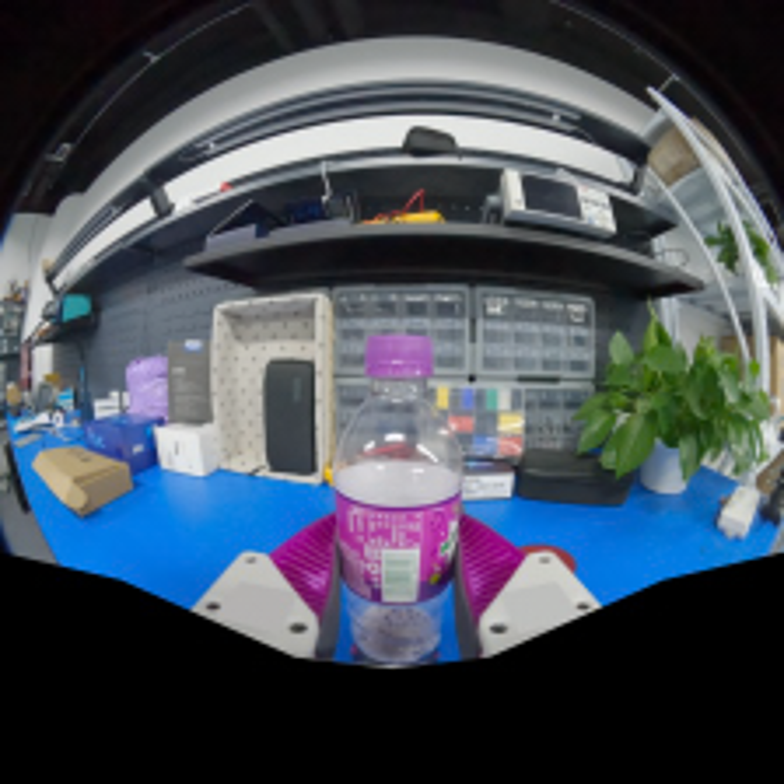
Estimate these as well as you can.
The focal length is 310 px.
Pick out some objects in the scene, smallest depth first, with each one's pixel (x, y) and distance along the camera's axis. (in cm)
black box: [561, 477], 42.0 cm
white box: [495, 484], 46.6 cm
white box: [190, 449], 51.2 cm
black rectangular case: [288, 386], 53.3 cm
dark gray box: [187, 362], 58.4 cm
purple bag: [145, 379], 59.6 cm
beige fabric storage basket: [250, 330], 61.1 cm

